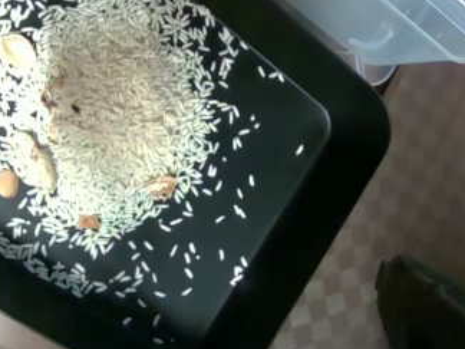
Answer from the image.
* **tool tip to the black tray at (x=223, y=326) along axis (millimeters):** 109
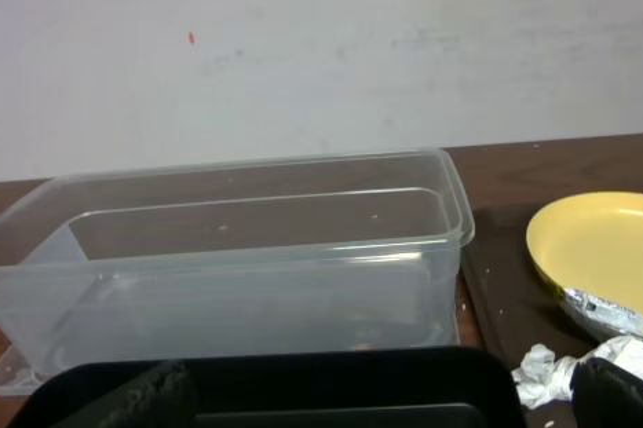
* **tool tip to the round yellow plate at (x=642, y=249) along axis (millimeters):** 262
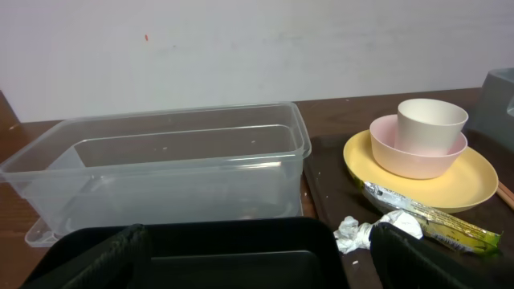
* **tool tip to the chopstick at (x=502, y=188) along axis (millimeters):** 196
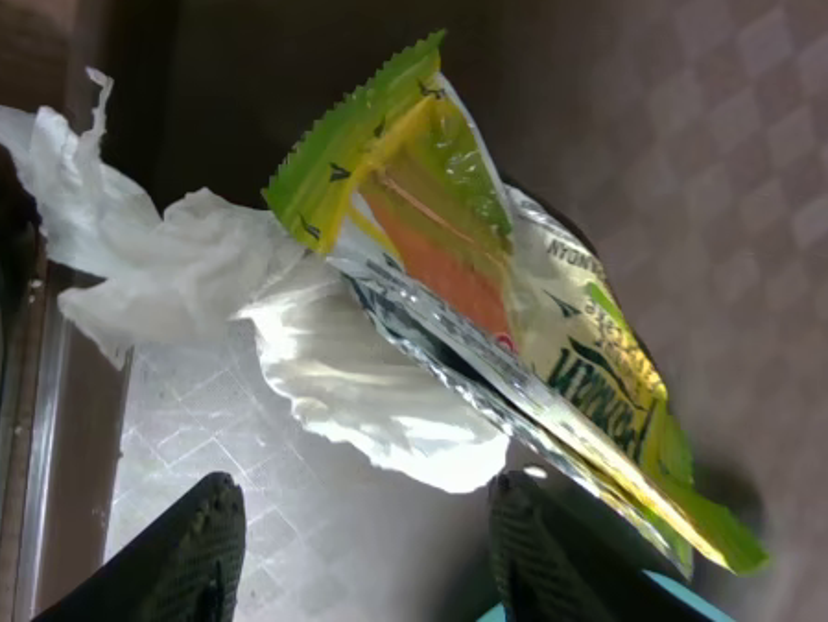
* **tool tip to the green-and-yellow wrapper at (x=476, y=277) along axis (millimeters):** 28
